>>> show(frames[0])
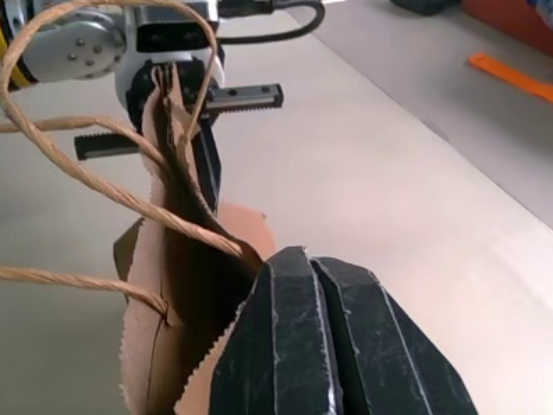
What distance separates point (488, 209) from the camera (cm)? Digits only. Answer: 39.7
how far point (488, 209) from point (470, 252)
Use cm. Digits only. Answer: 4.9
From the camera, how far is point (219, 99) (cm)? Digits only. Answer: 29.7
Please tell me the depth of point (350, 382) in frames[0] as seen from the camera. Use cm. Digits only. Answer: 6.2
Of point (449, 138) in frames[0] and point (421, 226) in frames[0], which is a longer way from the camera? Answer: point (449, 138) in frames[0]
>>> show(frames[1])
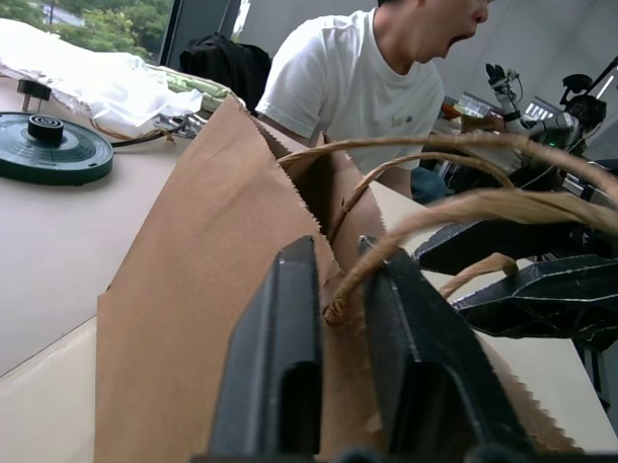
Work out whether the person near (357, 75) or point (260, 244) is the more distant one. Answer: person near (357, 75)
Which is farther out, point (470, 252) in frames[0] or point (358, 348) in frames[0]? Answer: point (470, 252) in frames[0]
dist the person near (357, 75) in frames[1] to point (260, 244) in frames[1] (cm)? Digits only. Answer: 85.9
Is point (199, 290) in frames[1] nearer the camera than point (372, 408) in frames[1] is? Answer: No.
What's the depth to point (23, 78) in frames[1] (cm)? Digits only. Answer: 40.2
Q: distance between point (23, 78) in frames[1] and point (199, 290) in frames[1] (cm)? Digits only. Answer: 41.6
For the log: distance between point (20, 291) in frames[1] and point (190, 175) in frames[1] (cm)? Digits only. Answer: 13.1
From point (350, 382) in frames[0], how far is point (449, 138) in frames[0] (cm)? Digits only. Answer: 44.0
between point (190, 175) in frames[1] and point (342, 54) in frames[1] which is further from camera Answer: point (342, 54) in frames[1]
